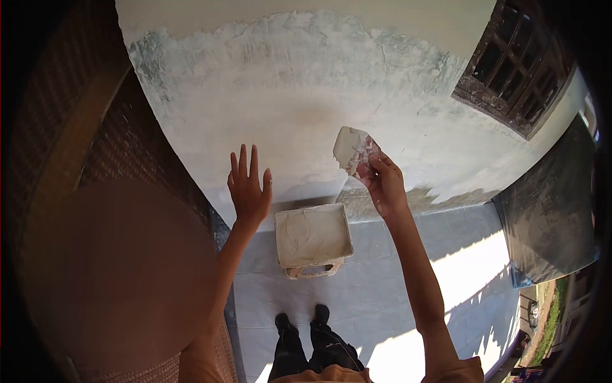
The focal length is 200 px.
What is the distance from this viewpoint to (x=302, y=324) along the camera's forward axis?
3.680ft

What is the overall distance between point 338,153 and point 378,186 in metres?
0.100

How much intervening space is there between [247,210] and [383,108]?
18.98 inches

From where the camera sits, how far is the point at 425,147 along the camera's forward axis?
2.332ft

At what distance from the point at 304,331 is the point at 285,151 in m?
1.122

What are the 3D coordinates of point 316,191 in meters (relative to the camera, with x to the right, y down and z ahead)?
(0.054, -0.025, 0.991)

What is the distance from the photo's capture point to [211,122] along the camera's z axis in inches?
19.59

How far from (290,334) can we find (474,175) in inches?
64.06

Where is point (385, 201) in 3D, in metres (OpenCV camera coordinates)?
(0.137, 0.009, 0.315)

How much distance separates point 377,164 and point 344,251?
67.0 centimetres

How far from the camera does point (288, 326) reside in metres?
1.090

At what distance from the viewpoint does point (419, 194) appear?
1.167 metres

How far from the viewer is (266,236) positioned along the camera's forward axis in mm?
1353

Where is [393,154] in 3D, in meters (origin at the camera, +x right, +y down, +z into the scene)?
(0.370, -0.177, 0.755)

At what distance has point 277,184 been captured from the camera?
0.849 metres

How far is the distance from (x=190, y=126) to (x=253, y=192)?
1.074 ft

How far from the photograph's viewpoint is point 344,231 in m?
0.960

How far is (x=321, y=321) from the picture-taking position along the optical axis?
1.088 metres
